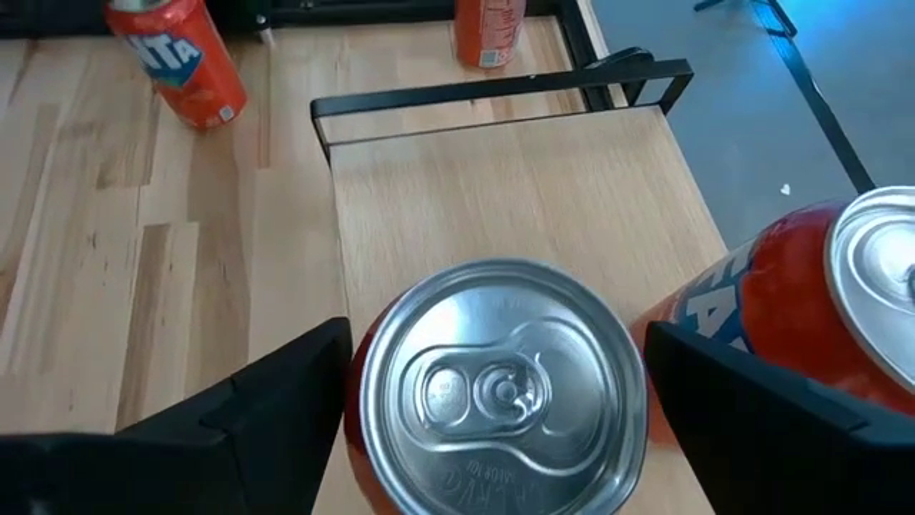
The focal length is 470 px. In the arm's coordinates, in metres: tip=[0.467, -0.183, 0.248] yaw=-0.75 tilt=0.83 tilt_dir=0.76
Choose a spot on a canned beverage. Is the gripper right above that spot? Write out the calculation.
Canned beverage: at (498, 395)
Going straight down, the gripper lands at: (510, 336)
Gap right in the picture: about -0.006 m
Gap up in the picture: about -0.017 m
Picture right, in the arm's axes = (cos(yaw), sin(yaw)) = (cos(-0.75), sin(-0.75)) = (0.732, -0.682)
Picture up, in the arm's axes = (-sin(yaw), cos(yaw)) = (0.682, 0.732)
Move = gap right * picture right + gap up * picture up = -0.006 * (0.732, -0.682) + (-0.017) * (0.682, 0.732) = (-0.016, -0.008) m
Target = tip + move = (0.467, -0.183) + (-0.016, -0.008) = (0.451, -0.191) m
Length of the move = sqrt((-0.016)^2 + (-0.008)^2) = 0.018 m
Lined up (within 0.02 m)? 0.018 < 0.02, so yes
